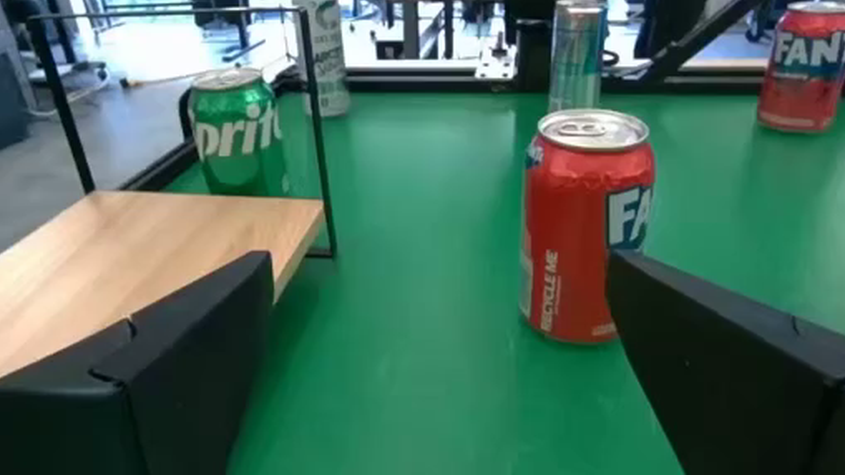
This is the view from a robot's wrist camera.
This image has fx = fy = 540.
If we keep only the pixel columns to the right of the green Sprite can seen at (236, 123)'s center, is the red can seen at (590, 160)'s center kept? Yes.
Which object has less sideways clearance from the picture's left border, the red can seen at (590, 160) or the green Sprite can seen at (236, 123)? The green Sprite can.
If depth is the z coordinate along the optical axis, pointing away from the lens, is the depth of the red can seen at (590, 160) higher than that of the silver can seen at (578, 35)? No.
Would pulling the silver can seen at (578, 35) to the left bring it closer to the centre of the photo? Yes.
